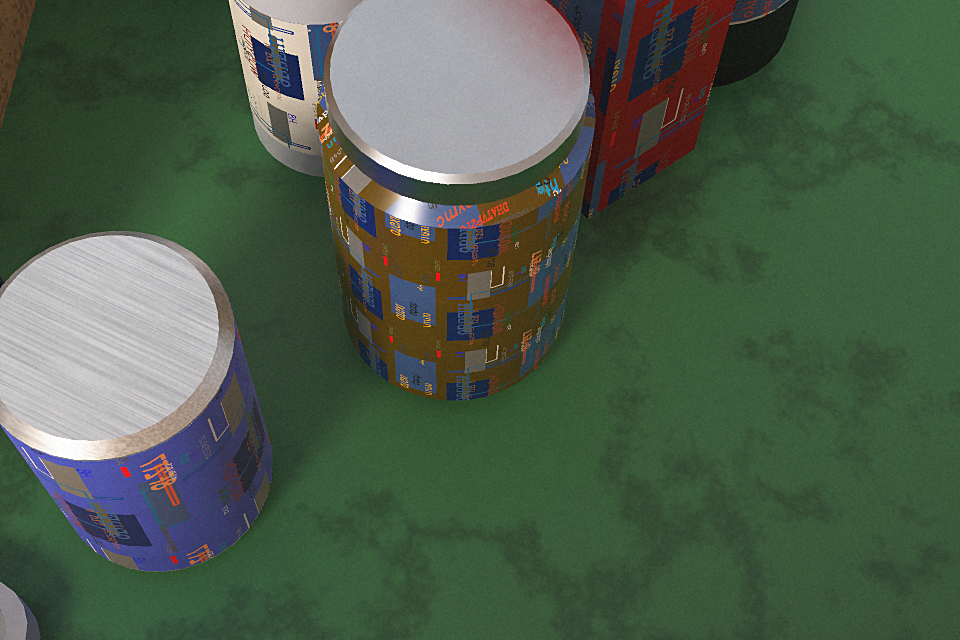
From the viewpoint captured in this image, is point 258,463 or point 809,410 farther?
point 809,410

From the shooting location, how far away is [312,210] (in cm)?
54.5

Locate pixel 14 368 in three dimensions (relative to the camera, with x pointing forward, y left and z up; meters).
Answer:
(0.389, 0.131, -0.014)

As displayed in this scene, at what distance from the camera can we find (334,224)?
1.455 ft

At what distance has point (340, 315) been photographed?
0.524 m

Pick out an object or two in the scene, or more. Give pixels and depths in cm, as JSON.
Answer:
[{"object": "jar", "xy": [455, 185], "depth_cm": 38.2}]

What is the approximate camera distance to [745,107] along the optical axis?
22.57 inches

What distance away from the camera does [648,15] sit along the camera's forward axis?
0.448 m

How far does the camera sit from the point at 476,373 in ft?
1.586

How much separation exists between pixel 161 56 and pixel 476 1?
215mm

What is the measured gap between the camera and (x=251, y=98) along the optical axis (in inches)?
21.07

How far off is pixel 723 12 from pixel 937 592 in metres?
0.215

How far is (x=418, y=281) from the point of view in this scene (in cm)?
42.6

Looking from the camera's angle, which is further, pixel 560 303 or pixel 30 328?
pixel 560 303

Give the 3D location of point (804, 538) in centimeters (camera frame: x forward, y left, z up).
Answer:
(48.7, -11.4, -7.7)

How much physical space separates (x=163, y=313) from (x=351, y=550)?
125 millimetres

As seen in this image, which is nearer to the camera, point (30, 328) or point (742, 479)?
point (30, 328)

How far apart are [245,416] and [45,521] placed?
0.105 metres
